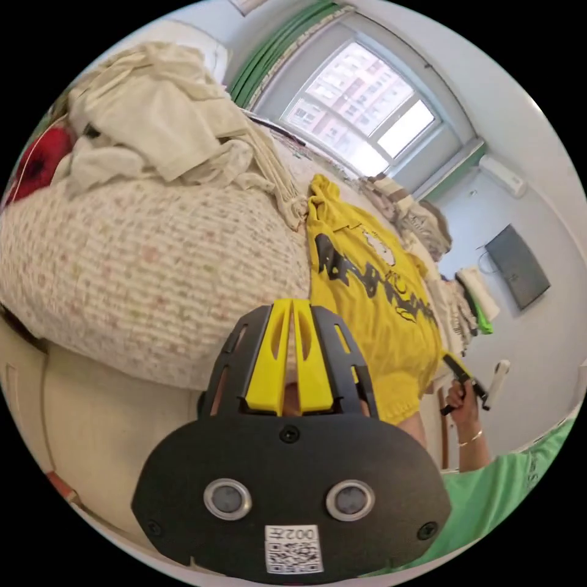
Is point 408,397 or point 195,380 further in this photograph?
point 408,397

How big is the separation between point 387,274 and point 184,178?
17.63 inches

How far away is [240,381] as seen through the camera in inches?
2.61

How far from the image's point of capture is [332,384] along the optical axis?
0.07 m

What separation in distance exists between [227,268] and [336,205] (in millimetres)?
448

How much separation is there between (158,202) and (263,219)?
0.13 m

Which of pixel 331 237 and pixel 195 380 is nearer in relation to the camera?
pixel 195 380

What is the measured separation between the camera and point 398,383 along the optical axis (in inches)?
12.04

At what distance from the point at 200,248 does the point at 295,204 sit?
19.4 cm

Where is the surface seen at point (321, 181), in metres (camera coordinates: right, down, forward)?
(0.073, -0.345, 0.435)

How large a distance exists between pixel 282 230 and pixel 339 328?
191mm

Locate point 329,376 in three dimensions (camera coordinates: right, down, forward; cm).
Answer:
(1.4, 3.4, 7.1)

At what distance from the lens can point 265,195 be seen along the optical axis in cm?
24.1

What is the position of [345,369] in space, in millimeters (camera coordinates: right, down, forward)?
(22, 31, 73)

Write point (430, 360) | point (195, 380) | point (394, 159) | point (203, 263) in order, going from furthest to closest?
point (394, 159) > point (430, 360) > point (195, 380) > point (203, 263)

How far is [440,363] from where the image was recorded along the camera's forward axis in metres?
0.44

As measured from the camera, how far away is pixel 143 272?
0.371 ft

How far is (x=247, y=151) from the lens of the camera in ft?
0.63

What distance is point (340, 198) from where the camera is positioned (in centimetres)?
59.5

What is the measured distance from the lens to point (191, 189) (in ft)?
0.55

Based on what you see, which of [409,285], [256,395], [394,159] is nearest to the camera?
[256,395]

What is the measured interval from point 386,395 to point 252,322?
1.051ft

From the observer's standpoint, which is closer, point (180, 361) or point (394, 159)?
point (180, 361)
